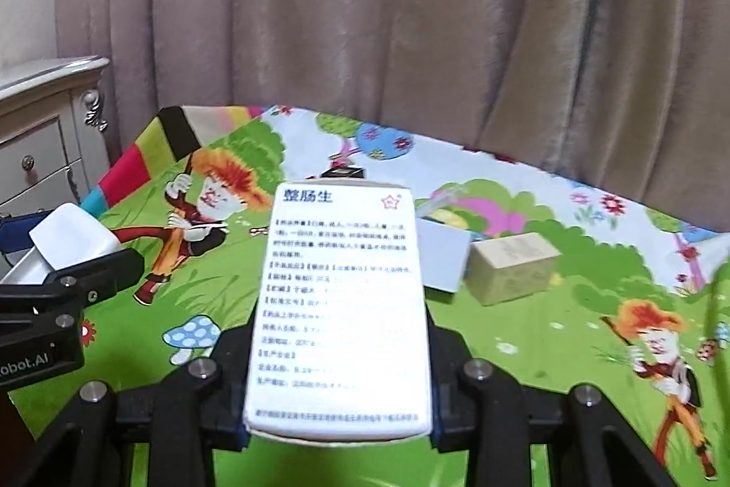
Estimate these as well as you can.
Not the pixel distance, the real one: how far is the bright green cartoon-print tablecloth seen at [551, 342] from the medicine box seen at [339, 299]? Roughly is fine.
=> 13 inches
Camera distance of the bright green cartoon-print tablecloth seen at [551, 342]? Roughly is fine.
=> 12 inches
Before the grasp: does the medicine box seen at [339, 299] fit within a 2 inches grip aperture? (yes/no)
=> yes
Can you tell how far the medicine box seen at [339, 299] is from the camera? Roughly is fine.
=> 3 inches
